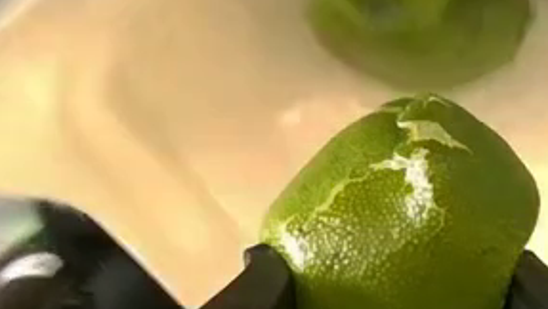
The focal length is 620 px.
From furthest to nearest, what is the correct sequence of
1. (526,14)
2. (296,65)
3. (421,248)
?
(296,65), (526,14), (421,248)

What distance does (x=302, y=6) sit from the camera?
211 millimetres

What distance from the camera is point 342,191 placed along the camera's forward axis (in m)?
0.091

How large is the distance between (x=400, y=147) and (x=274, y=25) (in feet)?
0.445

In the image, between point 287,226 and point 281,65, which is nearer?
point 287,226

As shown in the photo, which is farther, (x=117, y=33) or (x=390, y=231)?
(x=117, y=33)

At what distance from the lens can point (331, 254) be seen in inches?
3.48

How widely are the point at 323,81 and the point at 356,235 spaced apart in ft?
0.458

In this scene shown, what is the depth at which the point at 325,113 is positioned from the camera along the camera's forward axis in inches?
8.89

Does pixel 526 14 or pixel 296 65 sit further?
pixel 296 65

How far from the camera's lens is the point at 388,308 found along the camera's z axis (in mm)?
86

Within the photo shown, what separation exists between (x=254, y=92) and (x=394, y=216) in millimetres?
148

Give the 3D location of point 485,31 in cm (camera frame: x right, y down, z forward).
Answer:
(6.8, -4.0, 19.4)

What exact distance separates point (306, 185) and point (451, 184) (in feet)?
0.077

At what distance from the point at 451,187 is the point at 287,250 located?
0.026m

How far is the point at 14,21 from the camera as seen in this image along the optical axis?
225mm

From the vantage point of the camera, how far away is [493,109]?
0.680 feet

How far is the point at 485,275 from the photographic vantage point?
0.085 m

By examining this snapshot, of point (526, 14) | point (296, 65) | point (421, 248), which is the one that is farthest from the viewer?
point (296, 65)

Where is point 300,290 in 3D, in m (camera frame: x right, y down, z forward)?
(0.004, 0.020, 0.091)

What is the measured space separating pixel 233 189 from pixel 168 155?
2.7 centimetres

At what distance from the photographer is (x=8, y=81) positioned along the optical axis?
0.744ft

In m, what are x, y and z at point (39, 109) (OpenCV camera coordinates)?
(-0.082, -0.016, 0.228)
